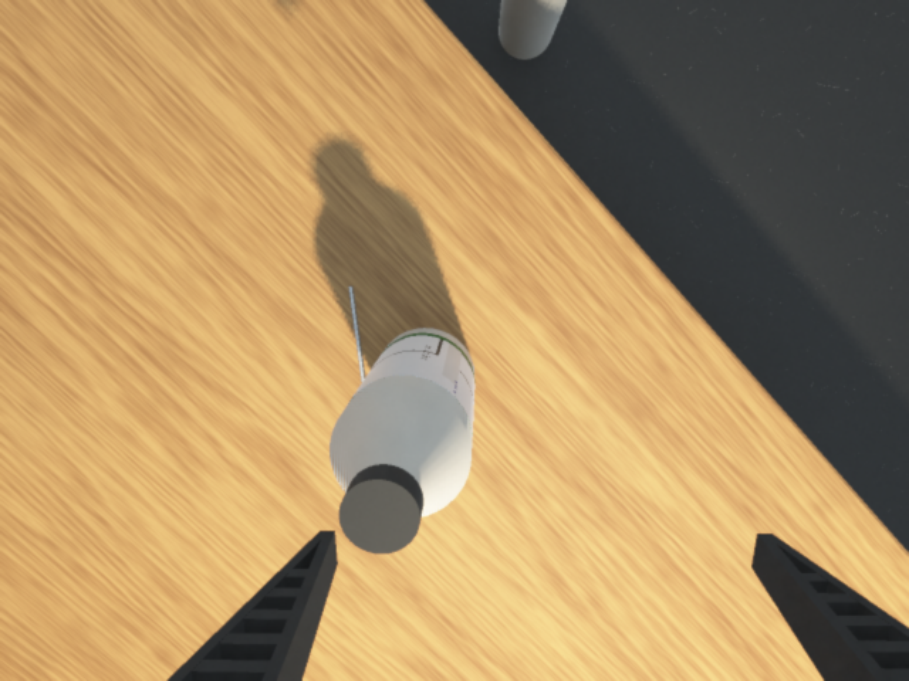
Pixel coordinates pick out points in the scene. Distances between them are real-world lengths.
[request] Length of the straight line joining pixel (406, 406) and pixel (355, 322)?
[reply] Roughly 14.3 centimeters.
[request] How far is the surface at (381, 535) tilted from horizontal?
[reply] Roughly 0 deg.
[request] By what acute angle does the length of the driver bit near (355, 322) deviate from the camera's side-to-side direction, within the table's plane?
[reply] Roughly 85 deg.
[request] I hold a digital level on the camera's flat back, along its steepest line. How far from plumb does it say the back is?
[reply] Roughly 77 deg.
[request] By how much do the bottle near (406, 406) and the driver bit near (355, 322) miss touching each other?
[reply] Roughly 0.8 centimeters.
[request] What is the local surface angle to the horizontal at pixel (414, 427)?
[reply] Roughly 62 deg.
